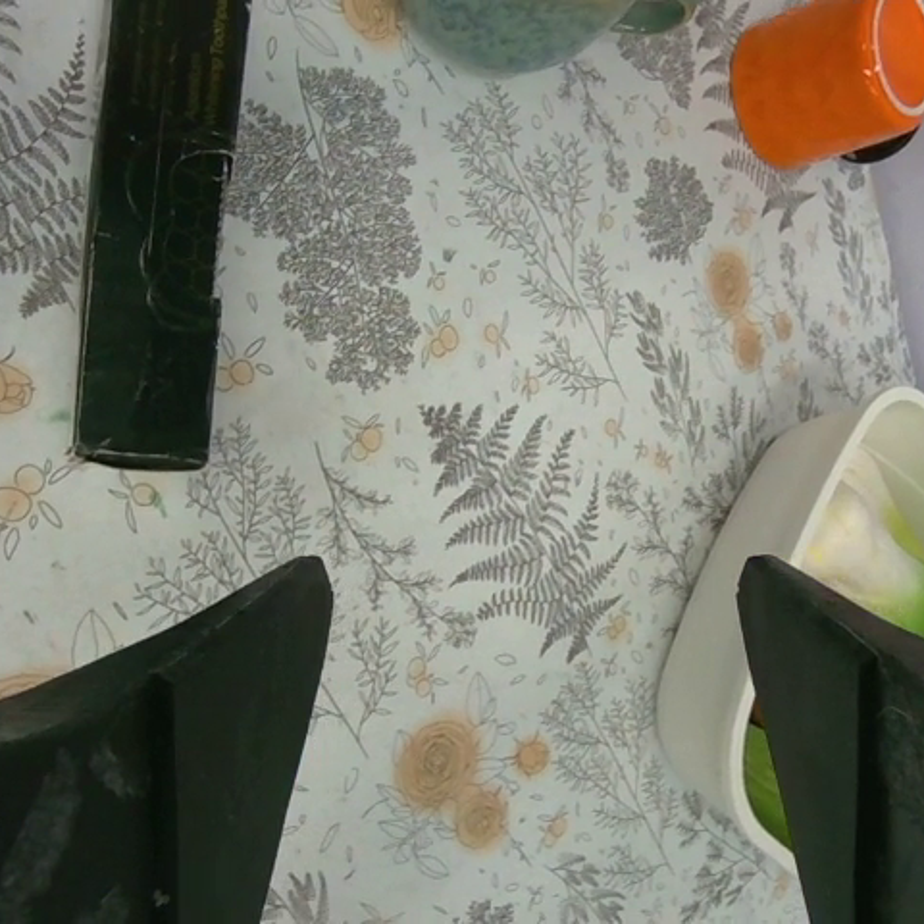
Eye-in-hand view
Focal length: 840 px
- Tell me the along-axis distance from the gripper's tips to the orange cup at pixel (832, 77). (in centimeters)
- 36.7 cm
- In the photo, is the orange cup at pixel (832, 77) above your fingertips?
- Yes
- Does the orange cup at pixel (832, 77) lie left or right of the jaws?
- Right
